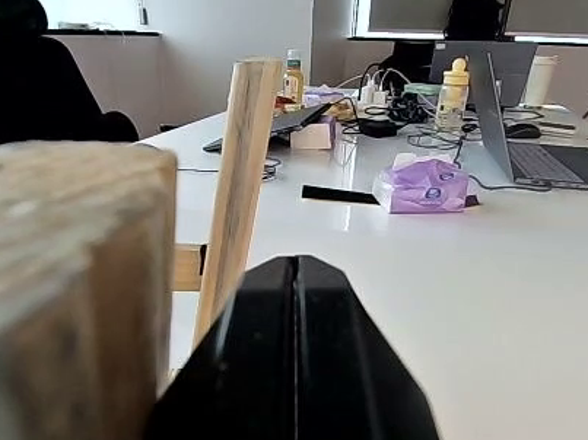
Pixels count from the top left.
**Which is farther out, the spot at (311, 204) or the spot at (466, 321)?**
spot at (311, 204)

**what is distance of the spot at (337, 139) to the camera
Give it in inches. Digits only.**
44.8

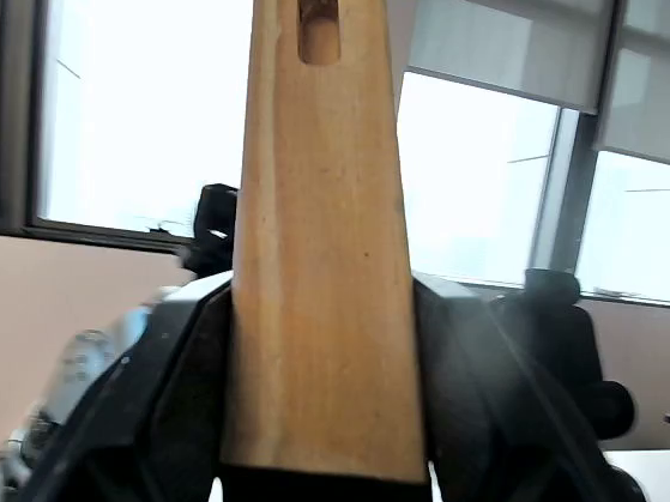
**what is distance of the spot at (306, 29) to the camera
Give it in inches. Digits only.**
4.1

